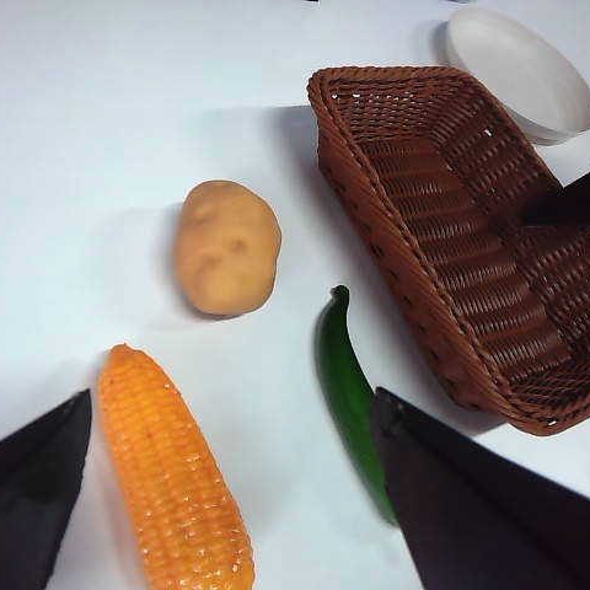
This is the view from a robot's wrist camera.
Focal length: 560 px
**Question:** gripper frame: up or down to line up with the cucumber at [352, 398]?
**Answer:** Down

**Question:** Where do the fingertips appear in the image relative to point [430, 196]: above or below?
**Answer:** Below

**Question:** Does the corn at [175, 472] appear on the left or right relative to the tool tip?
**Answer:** Left

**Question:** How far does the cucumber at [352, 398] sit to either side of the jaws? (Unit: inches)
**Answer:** 2.8 in right

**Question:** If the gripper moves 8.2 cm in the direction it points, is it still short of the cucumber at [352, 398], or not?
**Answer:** Yes

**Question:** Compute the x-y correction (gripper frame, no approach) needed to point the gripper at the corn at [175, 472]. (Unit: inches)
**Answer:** 1.0 in left, 3.3 in down

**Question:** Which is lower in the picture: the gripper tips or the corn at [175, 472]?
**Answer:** The corn at [175, 472]

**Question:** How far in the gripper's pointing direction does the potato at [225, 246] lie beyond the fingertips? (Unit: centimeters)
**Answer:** 18.2 cm

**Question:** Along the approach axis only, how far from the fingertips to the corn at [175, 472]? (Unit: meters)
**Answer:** 0.084 m

